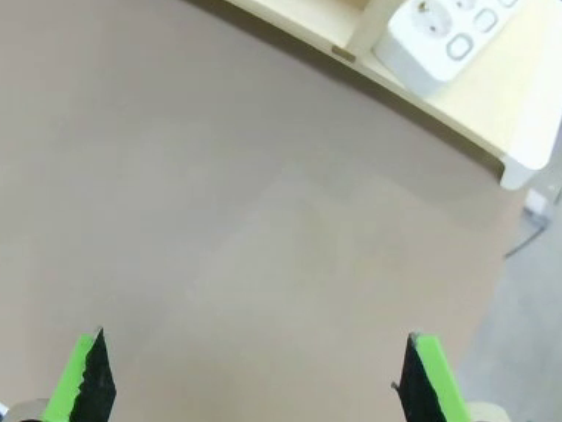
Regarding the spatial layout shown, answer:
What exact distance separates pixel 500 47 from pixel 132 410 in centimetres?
45.9

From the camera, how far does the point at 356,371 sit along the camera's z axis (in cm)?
44.5

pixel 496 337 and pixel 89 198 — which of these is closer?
pixel 89 198

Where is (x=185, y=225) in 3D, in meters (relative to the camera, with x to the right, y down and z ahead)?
(-0.080, 0.012, 0.443)

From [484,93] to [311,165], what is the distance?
168 mm

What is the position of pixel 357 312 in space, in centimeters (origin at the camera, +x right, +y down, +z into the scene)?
(6.7, 8.7, 45.3)

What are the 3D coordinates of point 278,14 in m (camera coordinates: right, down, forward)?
(-0.001, -0.158, 0.410)

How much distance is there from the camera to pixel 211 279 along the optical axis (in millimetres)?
439

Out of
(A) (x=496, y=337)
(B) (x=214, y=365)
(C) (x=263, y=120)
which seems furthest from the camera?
(A) (x=496, y=337)

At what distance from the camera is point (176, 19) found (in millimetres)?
469

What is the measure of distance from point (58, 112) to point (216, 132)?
143 mm

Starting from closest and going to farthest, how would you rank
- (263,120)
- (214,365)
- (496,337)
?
(214,365) → (263,120) → (496,337)

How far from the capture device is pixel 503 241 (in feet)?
1.584

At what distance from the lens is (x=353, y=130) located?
0.477 m

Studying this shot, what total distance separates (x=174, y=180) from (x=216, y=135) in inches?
2.12

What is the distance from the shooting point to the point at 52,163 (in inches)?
17.06

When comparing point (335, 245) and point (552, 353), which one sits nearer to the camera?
point (335, 245)

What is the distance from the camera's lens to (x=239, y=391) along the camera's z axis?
0.429 meters

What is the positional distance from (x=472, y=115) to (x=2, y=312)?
43.8 centimetres

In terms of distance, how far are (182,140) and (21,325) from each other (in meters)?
0.212

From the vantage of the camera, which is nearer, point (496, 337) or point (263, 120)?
point (263, 120)

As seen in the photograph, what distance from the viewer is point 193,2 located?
0.474 metres

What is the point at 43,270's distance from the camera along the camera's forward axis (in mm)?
419
